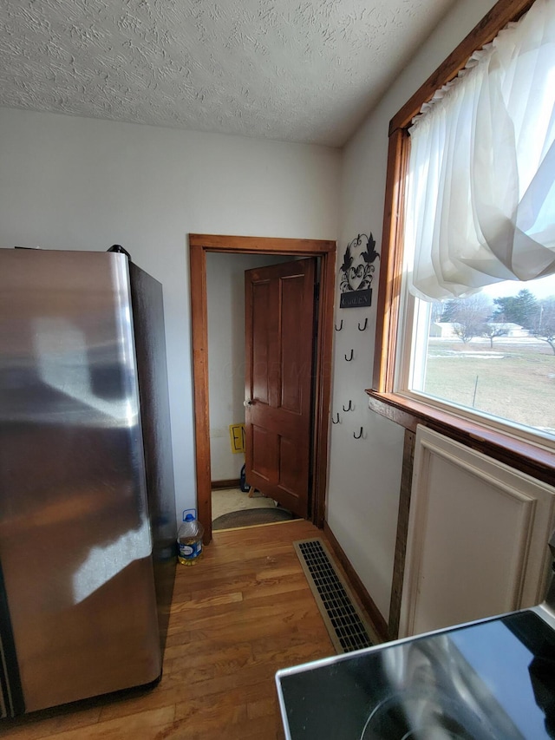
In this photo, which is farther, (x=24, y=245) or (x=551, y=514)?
(x=24, y=245)

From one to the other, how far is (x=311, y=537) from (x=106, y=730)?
4.50 feet

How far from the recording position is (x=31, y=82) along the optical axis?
1.34 metres

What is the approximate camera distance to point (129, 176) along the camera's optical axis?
1683mm

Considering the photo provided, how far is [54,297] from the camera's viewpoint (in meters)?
0.95

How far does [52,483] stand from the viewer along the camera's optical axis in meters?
1.02

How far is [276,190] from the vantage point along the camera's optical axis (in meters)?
1.85

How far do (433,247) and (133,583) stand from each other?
164cm

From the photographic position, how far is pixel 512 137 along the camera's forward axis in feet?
2.44

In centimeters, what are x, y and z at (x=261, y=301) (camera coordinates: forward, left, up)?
(250, 13, 57)

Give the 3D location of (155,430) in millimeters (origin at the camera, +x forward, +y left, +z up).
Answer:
(1372, 560, -279)

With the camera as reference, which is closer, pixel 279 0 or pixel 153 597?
pixel 279 0

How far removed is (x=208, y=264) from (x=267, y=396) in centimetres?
133

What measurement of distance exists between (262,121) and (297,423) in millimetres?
1907

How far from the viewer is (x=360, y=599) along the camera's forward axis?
1.62 m

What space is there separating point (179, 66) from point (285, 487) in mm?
2598

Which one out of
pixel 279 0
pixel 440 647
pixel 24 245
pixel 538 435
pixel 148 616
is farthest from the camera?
pixel 24 245

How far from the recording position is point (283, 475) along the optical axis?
2.49 metres

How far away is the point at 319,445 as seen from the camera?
85.4 inches

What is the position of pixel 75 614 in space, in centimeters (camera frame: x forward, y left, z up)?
(112, 76, -92)

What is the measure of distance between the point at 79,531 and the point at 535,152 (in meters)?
1.76

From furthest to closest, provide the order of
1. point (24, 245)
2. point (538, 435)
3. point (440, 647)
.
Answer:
1. point (24, 245)
2. point (538, 435)
3. point (440, 647)

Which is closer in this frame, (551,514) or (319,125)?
(551,514)
